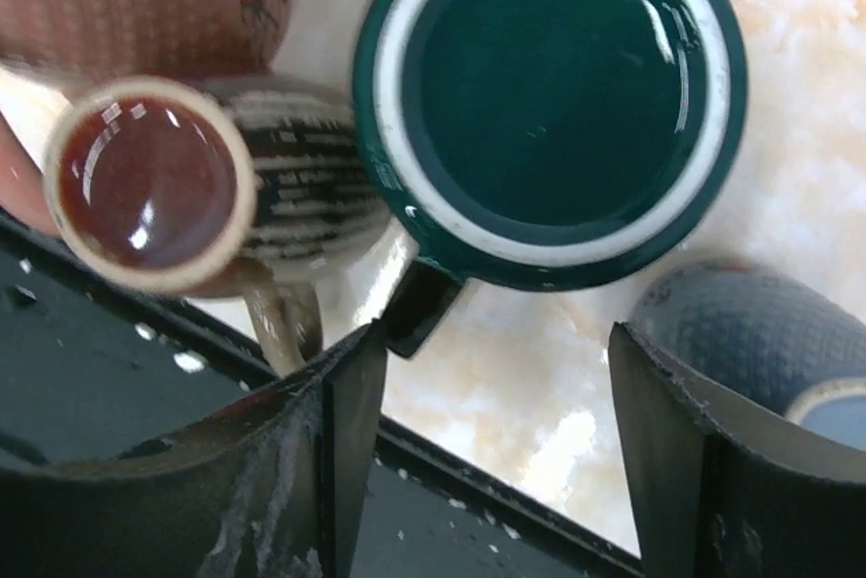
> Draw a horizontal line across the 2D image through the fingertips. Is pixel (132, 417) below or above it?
Below.
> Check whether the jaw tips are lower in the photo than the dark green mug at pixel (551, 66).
Yes.
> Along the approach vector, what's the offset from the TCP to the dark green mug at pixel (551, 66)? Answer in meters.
~0.022 m.
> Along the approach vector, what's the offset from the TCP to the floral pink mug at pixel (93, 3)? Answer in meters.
~0.042 m.
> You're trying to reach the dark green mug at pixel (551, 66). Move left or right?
Right.
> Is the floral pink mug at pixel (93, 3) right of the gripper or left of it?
Left.
